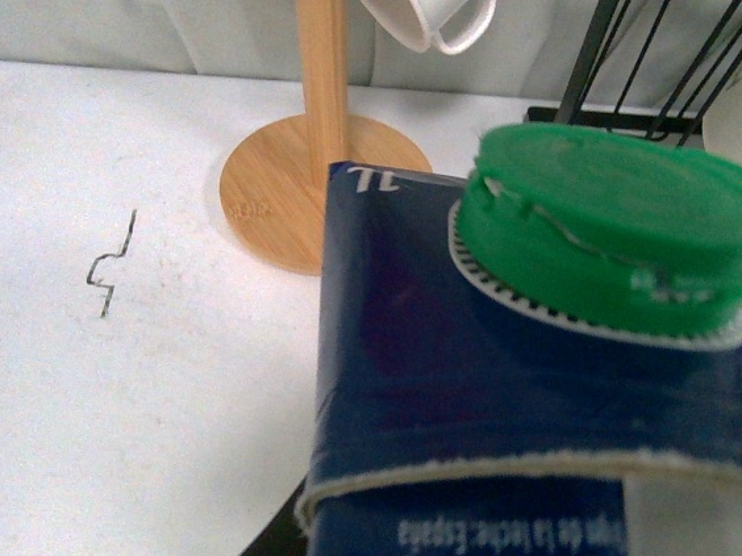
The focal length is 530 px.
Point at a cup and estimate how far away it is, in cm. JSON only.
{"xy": [415, 7], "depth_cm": 20.8}
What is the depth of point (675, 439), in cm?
6.9
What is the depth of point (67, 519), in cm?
21.1
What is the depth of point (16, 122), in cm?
32.5
